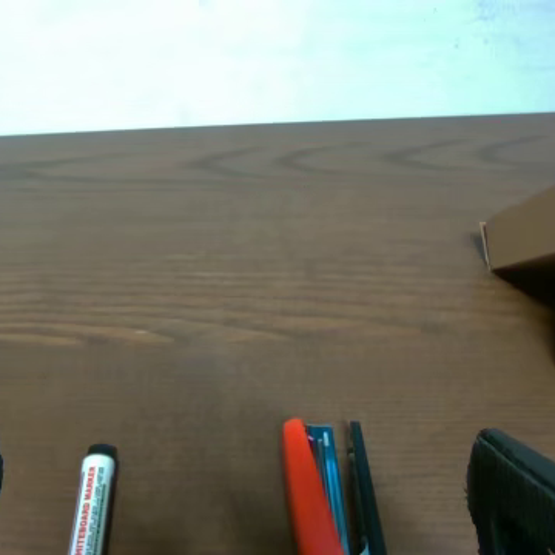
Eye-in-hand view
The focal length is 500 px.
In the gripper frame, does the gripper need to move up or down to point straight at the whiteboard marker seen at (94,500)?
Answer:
In the tool frame, the vertical direction toward the whiteboard marker seen at (94,500) is down.
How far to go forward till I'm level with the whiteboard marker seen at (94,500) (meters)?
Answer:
About 0.093m, forward only.
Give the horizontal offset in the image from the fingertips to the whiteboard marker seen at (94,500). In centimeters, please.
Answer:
Roughly 6.2cm to the left for the whiteboard marker seen at (94,500).
